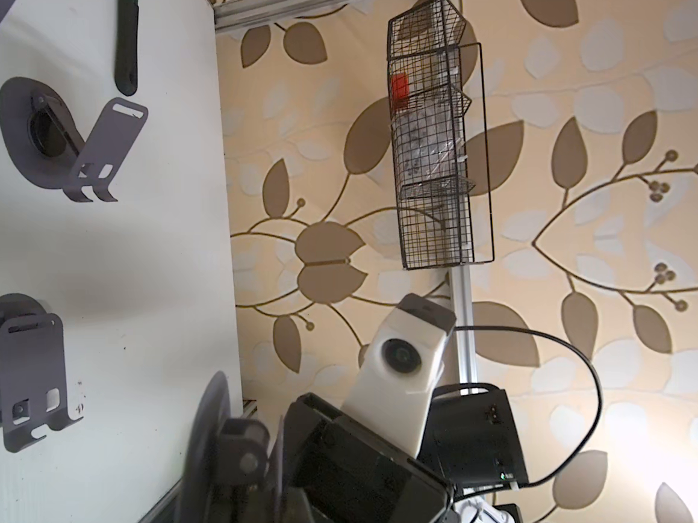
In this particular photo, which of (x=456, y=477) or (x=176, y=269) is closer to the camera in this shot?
(x=456, y=477)

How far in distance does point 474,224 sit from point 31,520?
28.69 inches

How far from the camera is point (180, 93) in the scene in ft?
1.882

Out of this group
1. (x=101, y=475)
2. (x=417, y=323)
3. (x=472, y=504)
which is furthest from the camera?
(x=472, y=504)

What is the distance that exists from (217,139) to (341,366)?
1.524 ft

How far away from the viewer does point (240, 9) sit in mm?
791

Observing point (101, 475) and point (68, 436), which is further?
point (101, 475)

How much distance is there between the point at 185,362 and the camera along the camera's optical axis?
514 mm

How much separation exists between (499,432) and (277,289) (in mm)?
568

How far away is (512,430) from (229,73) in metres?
0.796

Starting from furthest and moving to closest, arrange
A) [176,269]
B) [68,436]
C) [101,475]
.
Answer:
1. [176,269]
2. [101,475]
3. [68,436]

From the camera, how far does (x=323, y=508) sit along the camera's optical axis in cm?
23.8

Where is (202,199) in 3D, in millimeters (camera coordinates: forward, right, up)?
(621, -237, 93)

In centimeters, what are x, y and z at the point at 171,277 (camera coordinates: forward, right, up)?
(50.1, -23.6, -2.0)

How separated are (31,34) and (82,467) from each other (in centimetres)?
35.0

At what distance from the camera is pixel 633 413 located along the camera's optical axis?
2.492 ft

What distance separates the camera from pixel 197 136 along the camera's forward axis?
2.039ft

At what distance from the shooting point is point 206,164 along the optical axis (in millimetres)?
646

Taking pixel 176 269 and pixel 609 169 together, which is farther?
pixel 609 169

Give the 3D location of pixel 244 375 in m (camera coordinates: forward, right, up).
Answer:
(0.812, -0.222, -0.225)

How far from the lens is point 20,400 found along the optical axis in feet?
0.787

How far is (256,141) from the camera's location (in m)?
0.822

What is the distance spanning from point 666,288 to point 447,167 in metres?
0.431
